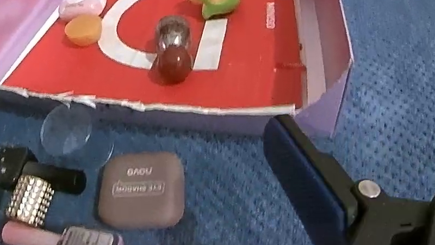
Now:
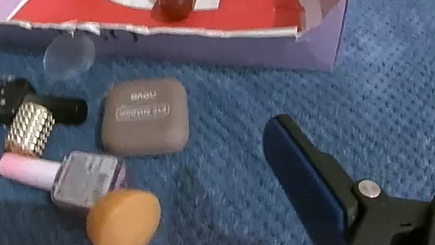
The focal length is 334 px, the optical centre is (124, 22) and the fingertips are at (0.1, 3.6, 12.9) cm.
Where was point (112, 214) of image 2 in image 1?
out of view
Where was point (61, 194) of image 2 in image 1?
out of view
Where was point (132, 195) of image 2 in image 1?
out of view
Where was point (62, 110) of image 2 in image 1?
[61, 179]
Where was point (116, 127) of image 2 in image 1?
[113, 203]
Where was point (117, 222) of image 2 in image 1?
out of view
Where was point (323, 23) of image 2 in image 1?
[323, 98]
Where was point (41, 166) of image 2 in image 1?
[42, 237]
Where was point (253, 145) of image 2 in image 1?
[247, 218]
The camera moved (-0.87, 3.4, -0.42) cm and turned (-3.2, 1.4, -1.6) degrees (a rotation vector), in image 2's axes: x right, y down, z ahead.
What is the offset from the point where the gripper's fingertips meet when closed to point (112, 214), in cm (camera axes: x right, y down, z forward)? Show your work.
Same point in image 1: out of view, so can't triangulate
Depth ≈ 12.5 cm
Right of the camera ≈ -0.5 cm
Down from the camera ≈ 8.2 cm
Offset = (right, down, depth) - fingertips = (-0.5, 8.2, 12.5) - (0.1, 3.6, 12.9) = (-0.6, 4.6, -0.4) cm
Is that point where the fingertips would close? no
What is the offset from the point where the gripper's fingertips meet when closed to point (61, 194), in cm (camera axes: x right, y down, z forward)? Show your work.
Same point in image 1: out of view, so can't triangulate
Depth ≈ 14.9 cm
Right of the camera ≈ -3.2 cm
Down from the camera ≈ 8.6 cm
Offset = (right, down, depth) - fingertips = (-3.2, 8.6, 14.9) - (0.1, 3.6, 12.9) = (-3.3, 5.0, 2.0) cm
Is that point where the fingertips would close? no
